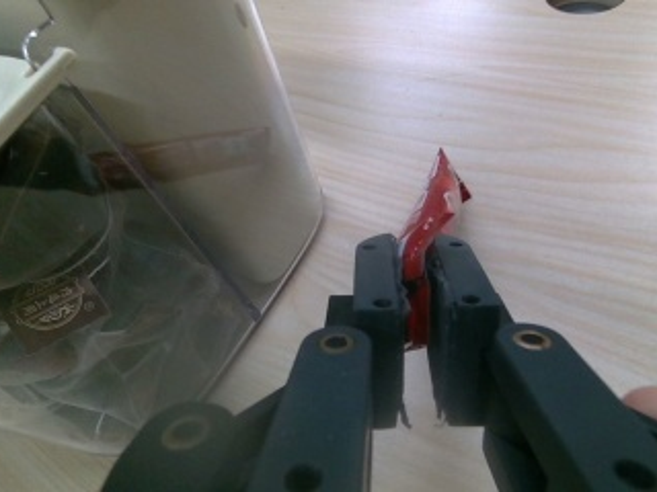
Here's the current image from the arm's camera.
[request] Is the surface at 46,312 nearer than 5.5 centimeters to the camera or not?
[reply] no
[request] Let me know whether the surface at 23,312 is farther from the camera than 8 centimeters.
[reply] yes
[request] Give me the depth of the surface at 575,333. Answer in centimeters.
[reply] ~15.4 centimeters
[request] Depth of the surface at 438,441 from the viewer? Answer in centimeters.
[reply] ~14.7 centimeters
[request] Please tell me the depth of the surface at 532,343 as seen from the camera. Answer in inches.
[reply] ~2.7 inches
